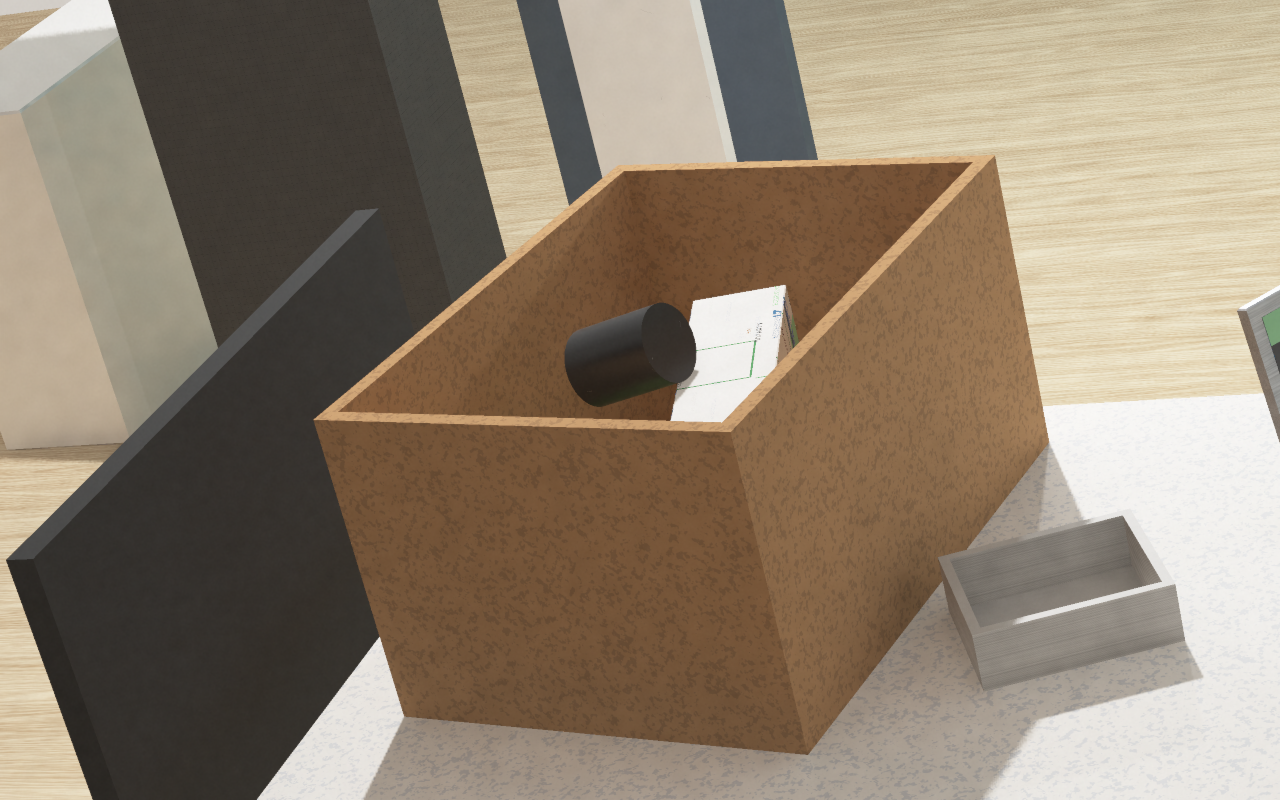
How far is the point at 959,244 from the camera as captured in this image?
1897mm

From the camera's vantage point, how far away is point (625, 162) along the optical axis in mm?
3474

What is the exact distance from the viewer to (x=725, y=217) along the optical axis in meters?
2.060

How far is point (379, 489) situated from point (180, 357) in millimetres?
2998

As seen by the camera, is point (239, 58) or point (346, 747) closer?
point (346, 747)

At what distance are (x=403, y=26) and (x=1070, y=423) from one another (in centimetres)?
215.8

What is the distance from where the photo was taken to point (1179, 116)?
483.4cm

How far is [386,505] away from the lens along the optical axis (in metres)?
1.801

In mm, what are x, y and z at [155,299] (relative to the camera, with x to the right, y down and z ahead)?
(-788, -163, 4674)

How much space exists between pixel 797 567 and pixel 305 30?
2432 mm

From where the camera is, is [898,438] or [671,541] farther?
[898,438]

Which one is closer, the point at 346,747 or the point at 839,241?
the point at 346,747

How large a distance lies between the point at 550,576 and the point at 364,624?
416 mm

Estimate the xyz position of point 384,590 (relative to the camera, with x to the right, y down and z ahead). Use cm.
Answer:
(-16.3, 12.2, 183.8)

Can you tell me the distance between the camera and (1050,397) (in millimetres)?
3977

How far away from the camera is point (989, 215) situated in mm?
1936

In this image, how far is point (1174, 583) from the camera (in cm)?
173.3
